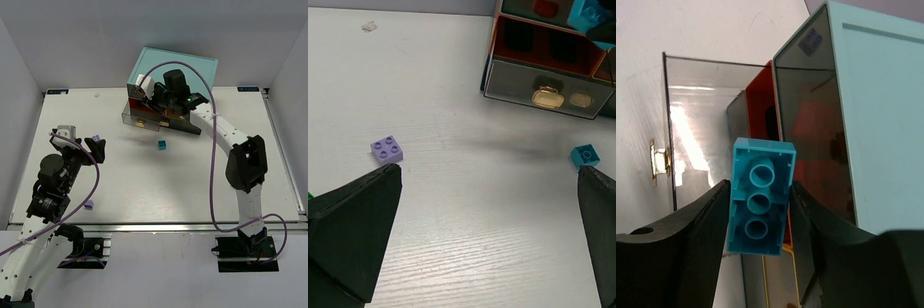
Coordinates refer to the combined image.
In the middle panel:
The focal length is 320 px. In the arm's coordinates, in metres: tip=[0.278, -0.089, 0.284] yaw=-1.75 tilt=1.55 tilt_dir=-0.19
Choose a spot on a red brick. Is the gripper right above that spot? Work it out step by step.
Red brick: at (547, 8)
Where the gripper would land: (439, 297)
Error right in the image ≈ 0.086 m
Error up in the image ≈ 0.306 m
Image right, in the arm's axes = (cos(yaw), sin(yaw)) = (cos(-1.75), sin(-1.75)) = (-0.178, -0.984)
Image up, in the arm's axes = (-sin(yaw), cos(yaw)) = (0.984, -0.178)
Move = error right · image right + error up · image up = 0.086 · (-0.178, -0.984) + 0.306 · (0.984, -0.178) = (0.286, -0.139) m
Goal = tip + move = (0.278, -0.089) + (0.286, -0.139) = (0.564, -0.228) m
Length of the move = √(0.286² + (-0.139)²) = 0.318 m
Lined up (within 0.02 m)? 0.318 ≥ 0.02, so no
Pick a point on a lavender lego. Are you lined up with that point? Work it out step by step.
Lavender lego: at (386, 150)
Where the gripper would land: (439, 297)
Error right in the image ≈ -0.091 m
Error up in the image ≈ 0.172 m
Image right, in the arm's axes = (cos(yaw), sin(yaw)) = (cos(-1.75), sin(-1.75)) = (-0.178, -0.984)
Image up, in the arm's axes = (-sin(yaw), cos(yaw)) = (0.984, -0.178)
Move = error right · image right + error up · image up = -0.091 · (-0.178, -0.984) + 0.172 · (0.984, -0.178) = (0.185, 0.059) m
Goal = tip + move = (0.278, -0.089) + (0.185, 0.059) = (0.463, -0.030) m
Length of the move = √(0.185² + 0.059²) = 0.194 m
Lined up (within 0.02 m)? 0.194 ≥ 0.02, so no
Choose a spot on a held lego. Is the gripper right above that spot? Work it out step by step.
Held lego: at (589, 12)
Where the gripper would land: (439, 297)
Error right in the image ≈ 0.117 m
Error up in the image ≈ 0.249 m
Image right, in the arm's axes = (cos(yaw), sin(yaw)) = (cos(-1.75), sin(-1.75)) = (-0.178, -0.984)
Image up, in the arm's axes = (-sin(yaw), cos(yaw)) = (0.984, -0.178)
Move = error right · image right + error up · image up = 0.117 · (-0.178, -0.984) + 0.249 · (0.984, -0.178) = (0.224, -0.159) m
Goal = tip + move = (0.278, -0.089) + (0.224, -0.159) = (0.502, -0.248) m
Length of the move = √(0.224² + (-0.159)²) = 0.275 m
Lined up (within 0.02 m)? 0.275 ≥ 0.02, so no
